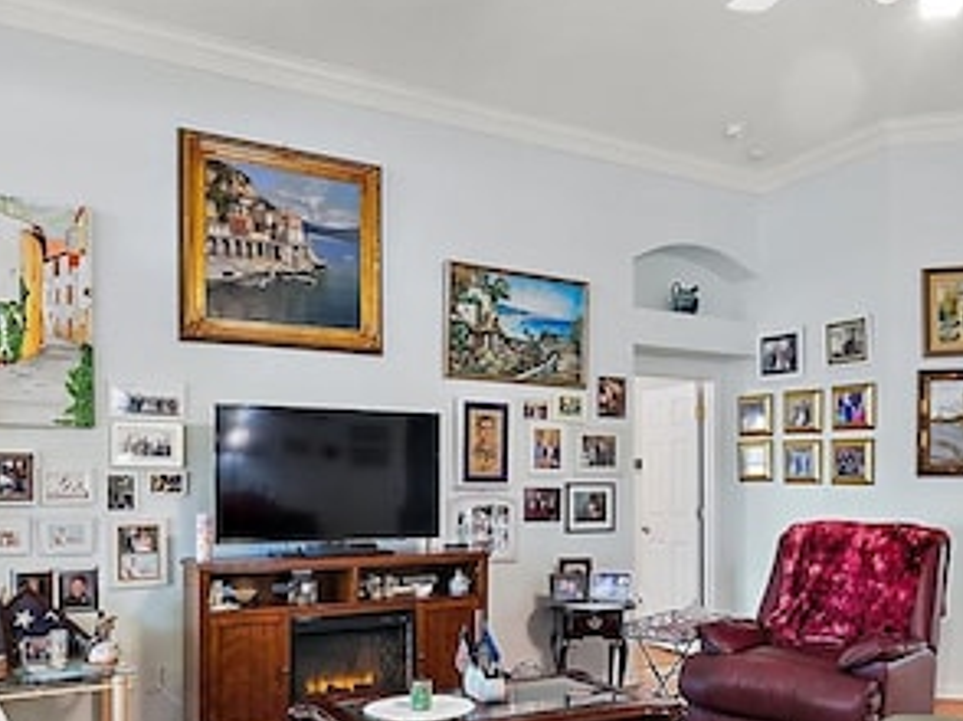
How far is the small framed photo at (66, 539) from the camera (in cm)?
422.7
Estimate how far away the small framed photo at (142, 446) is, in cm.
441.0
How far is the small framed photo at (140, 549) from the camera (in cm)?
439.1
